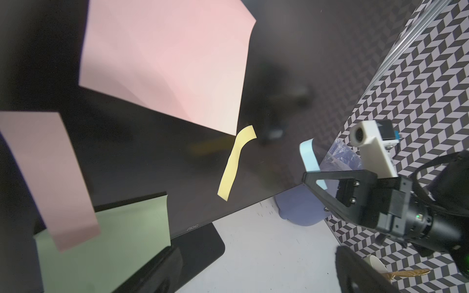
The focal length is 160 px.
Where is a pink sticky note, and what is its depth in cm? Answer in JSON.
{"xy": [165, 52], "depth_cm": 9.0}
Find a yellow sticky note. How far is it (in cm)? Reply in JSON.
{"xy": [246, 134], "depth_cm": 17.7}
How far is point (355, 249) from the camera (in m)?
0.653
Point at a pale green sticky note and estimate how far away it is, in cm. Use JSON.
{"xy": [90, 269], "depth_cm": 12.8}
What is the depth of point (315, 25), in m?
0.146
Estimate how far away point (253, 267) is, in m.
0.405
